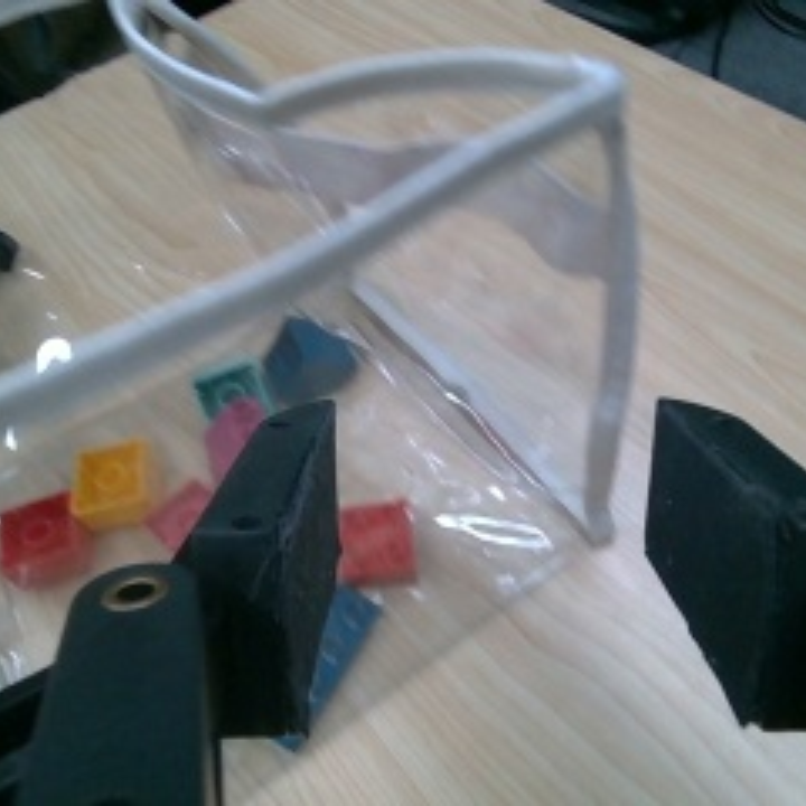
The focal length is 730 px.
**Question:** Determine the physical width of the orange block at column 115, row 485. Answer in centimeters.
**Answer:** Around 4 cm.

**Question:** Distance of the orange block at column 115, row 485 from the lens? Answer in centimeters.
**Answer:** Around 32 cm.

